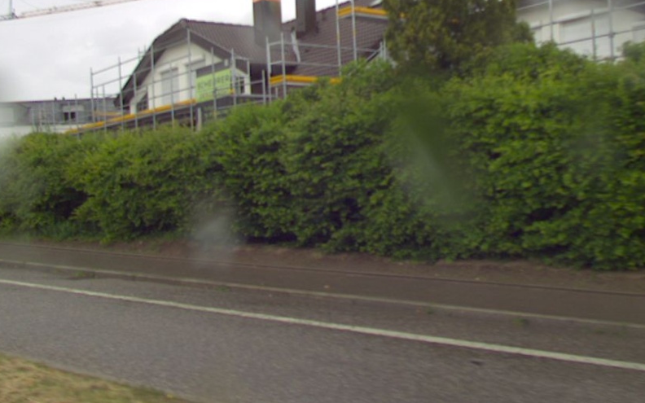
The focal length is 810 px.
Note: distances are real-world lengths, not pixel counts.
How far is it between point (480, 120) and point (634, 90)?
211 centimetres

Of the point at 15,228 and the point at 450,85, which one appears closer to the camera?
the point at 450,85

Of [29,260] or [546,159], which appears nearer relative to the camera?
[546,159]

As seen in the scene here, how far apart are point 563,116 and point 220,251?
6645mm

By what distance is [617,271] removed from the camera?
399 inches

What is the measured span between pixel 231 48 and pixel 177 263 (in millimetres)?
14525

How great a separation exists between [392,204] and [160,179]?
5.36 m

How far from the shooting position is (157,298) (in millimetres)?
11247

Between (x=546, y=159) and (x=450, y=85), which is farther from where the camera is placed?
(x=450, y=85)

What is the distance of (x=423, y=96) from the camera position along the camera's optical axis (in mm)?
13475

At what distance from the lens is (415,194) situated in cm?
1205

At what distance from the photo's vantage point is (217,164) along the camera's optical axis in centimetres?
1434

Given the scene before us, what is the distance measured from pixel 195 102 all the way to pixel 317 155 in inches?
658

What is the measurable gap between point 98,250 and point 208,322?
328 centimetres

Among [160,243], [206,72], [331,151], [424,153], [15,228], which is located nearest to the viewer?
[424,153]

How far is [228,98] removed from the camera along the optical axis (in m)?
22.9

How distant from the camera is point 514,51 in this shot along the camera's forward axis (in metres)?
12.6

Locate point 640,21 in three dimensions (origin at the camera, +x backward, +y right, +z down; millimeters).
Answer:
(-19320, 7448, -4128)

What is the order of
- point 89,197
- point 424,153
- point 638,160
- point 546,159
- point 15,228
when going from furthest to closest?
point 15,228, point 89,197, point 424,153, point 546,159, point 638,160

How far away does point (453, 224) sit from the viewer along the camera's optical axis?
1177 cm

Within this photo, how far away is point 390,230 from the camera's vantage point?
39.7ft

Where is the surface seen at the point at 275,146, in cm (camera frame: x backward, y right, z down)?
(-1385, -81, -91)

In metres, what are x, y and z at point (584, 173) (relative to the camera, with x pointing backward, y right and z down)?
(-10.40, 3.30, -0.36)
